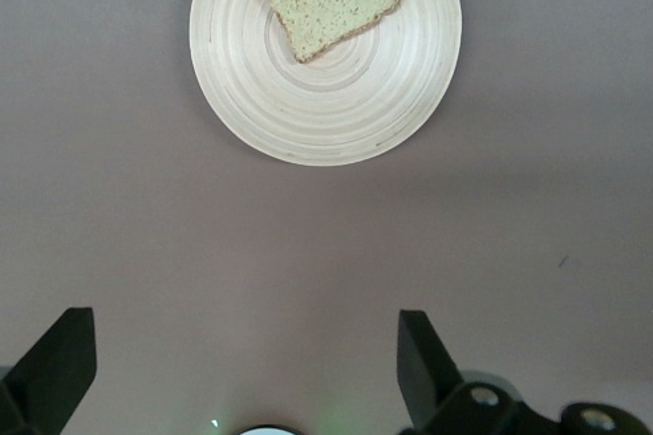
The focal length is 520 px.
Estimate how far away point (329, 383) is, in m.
0.705
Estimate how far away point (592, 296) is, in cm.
66.3
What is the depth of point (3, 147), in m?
0.658
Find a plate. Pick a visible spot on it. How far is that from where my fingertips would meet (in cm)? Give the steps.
Where the fingertips would meet: pixel (246, 340), depth ≈ 16.4 cm
Plate: pixel (341, 108), depth ≈ 61.1 cm
Forward = object depth - fingertip depth = 61.1 - 16.4 = 44.7 cm
Right of the fingertips ≈ 8.5 cm
Down from the fingertips ≈ -10.8 cm
Distance = sqrt(forward^2 + right^2 + down^2) = sqrt(44.7^2 + 8.5^2 + (-10.8)^2) = 46.8 cm
